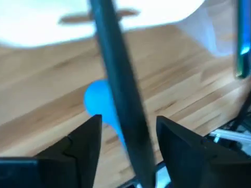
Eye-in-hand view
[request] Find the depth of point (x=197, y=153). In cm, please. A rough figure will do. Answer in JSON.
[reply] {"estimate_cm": 7}
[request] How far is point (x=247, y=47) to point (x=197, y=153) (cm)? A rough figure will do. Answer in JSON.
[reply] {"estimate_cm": 15}
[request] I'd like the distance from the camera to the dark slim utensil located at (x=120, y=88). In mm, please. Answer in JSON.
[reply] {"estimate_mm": 86}
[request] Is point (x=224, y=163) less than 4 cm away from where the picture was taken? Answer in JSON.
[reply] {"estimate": false}
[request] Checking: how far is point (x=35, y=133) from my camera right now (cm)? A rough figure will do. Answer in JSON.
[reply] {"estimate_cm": 22}
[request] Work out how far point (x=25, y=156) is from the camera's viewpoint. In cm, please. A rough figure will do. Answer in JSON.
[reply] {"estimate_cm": 25}
